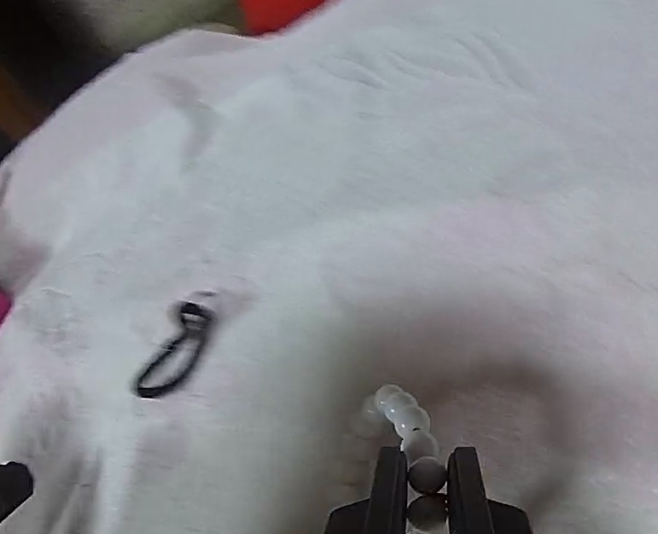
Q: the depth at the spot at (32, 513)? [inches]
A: 10.9 in
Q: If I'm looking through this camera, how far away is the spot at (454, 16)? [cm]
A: 35.0 cm
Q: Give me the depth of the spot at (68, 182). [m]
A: 0.583 m
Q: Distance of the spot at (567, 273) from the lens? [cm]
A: 16.8 cm
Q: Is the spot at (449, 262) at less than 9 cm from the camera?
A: No
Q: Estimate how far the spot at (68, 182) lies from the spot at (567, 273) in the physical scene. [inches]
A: 23.2 in
